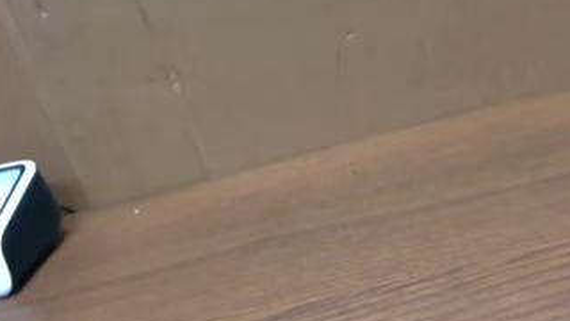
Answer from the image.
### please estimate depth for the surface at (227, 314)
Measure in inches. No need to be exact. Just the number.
17

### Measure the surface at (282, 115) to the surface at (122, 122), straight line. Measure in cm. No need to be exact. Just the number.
18

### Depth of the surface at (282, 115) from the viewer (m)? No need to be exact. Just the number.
0.62

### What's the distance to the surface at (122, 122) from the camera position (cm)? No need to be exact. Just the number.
64

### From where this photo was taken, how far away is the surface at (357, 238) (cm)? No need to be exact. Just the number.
46

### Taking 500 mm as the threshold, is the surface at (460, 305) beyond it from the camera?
No.

